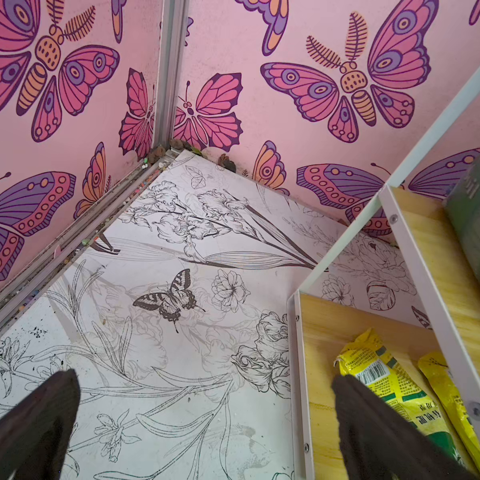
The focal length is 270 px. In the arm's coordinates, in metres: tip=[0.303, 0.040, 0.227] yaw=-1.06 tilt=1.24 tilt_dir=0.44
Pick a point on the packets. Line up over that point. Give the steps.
Packets: at (378, 374)
Where the gripper would land: (154, 463)
Gap right in the picture ≈ 0.210 m
Gap up in the picture ≈ 0.064 m
Picture right, in the arm's axes = (cos(yaw), sin(yaw)) = (cos(-1.06), sin(-1.06)) = (0.489, -0.872)
Picture up, in the arm's axes = (-sin(yaw), cos(yaw)) = (0.872, 0.489)
Move = gap right × picture right + gap up × picture up = 0.210 × (0.489, -0.872) + 0.064 × (0.872, 0.489) = (0.158, -0.152) m
Target = tip + move = (0.303, 0.040) + (0.158, -0.152) = (0.461, -0.112) m
Distance to move = √(0.158² + (-0.152)²) = 0.219 m
Lined up before the move (within 0.02 m)? 0.219 ≥ 0.02, so no
